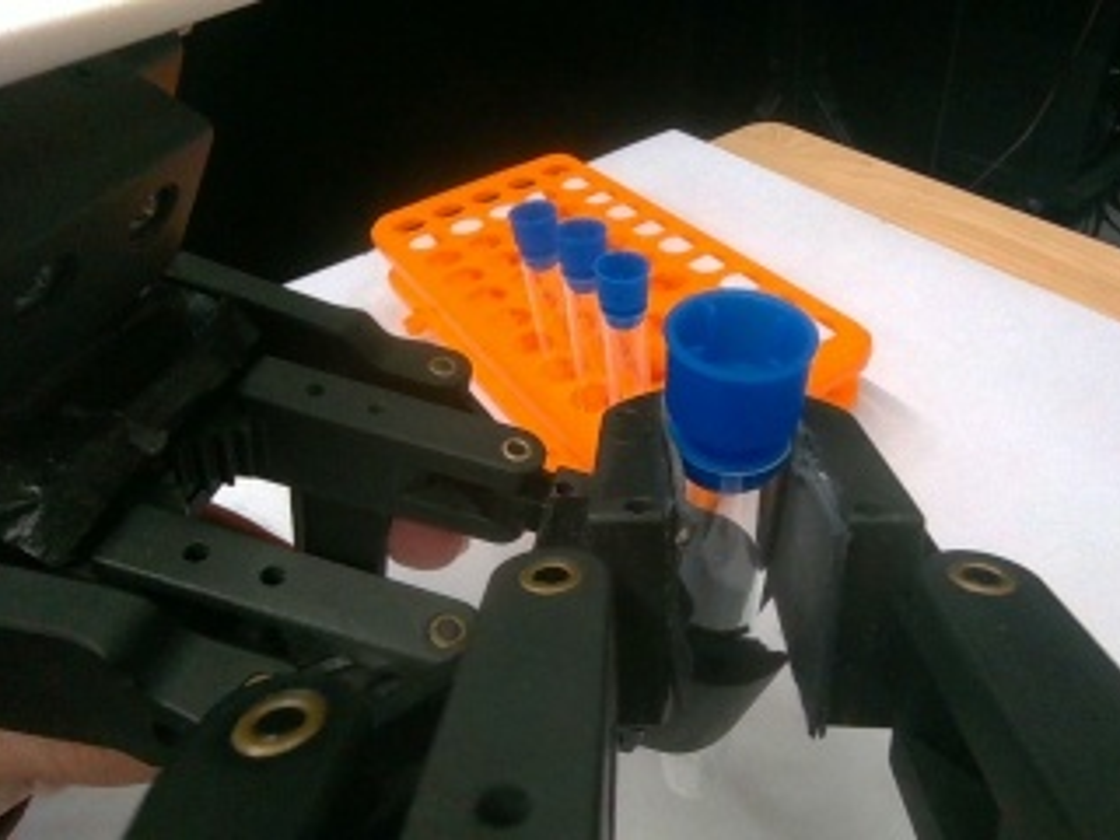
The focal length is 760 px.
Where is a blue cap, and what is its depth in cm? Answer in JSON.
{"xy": [743, 337], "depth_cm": 7.3}
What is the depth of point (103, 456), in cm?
10.0
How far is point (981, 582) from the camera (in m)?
0.070
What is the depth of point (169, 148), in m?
0.097
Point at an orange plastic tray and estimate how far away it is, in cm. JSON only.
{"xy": [442, 236], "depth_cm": 38.1}
